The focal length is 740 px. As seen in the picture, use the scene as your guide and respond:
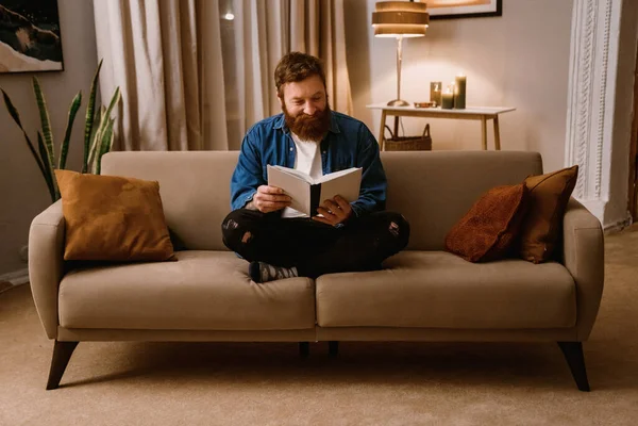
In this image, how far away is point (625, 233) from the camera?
14.1 ft

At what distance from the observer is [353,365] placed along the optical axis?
248 cm

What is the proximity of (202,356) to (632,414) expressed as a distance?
1390 mm

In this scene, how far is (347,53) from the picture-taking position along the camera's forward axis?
5.26 metres

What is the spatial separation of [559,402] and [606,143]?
2.50 metres

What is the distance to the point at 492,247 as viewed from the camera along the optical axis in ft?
7.63

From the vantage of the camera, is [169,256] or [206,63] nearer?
[169,256]

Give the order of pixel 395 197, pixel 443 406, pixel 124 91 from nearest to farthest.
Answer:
pixel 443 406 < pixel 395 197 < pixel 124 91

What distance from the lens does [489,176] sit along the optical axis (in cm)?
266

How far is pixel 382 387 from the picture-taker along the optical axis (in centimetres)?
231

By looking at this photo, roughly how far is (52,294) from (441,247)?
132 centimetres

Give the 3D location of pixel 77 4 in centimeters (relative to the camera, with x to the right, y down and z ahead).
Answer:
(-117, -100, 355)

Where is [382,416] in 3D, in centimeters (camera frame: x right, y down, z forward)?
(18, 59, 212)

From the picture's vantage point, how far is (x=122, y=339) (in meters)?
2.28

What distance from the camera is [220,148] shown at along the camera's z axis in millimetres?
3996

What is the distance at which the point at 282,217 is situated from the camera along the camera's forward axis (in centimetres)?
242

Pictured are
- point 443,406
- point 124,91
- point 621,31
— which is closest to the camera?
point 443,406

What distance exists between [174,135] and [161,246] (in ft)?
4.28

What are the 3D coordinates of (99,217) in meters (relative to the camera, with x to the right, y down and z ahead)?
(-0.70, 0.02, 2.34)

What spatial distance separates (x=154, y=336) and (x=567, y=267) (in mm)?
1293

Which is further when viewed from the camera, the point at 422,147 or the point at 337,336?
the point at 422,147

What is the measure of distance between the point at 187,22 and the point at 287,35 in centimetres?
99

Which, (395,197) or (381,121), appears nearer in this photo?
(395,197)
